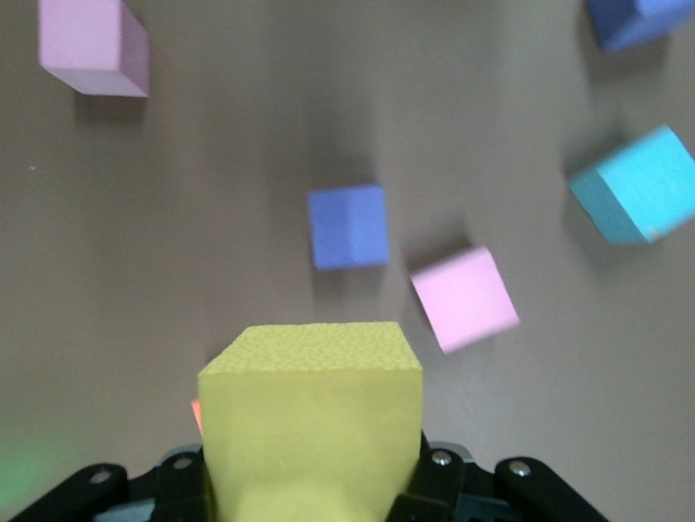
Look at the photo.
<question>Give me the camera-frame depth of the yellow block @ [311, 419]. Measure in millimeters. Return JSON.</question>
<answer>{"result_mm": 113}</answer>
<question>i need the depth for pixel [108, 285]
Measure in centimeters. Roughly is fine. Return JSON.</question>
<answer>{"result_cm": 41}</answer>
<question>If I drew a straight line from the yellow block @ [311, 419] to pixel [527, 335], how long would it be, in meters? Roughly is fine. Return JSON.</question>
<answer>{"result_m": 0.31}</answer>
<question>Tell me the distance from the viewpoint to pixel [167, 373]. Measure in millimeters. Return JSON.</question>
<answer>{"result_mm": 409}</answer>
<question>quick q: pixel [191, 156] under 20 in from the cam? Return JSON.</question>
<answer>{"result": true}</answer>
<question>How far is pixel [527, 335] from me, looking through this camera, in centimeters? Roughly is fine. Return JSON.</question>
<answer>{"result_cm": 37}</answer>
